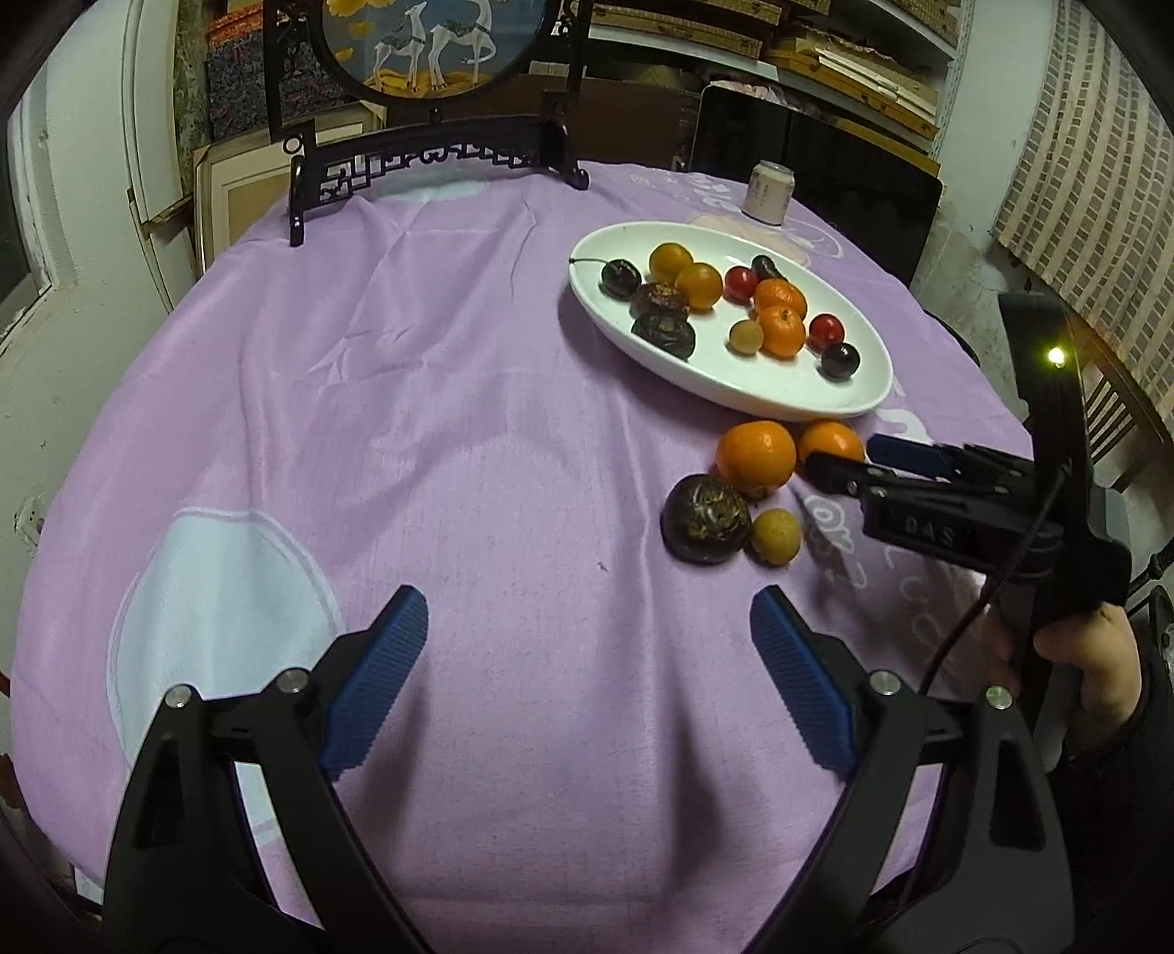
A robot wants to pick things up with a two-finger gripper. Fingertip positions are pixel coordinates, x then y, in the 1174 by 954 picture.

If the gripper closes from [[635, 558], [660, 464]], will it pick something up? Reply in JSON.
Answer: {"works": false, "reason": "slips"}

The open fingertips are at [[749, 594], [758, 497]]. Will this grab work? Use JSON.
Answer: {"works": true}

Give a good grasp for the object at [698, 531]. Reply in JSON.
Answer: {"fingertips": [[686, 471], [729, 594]]}

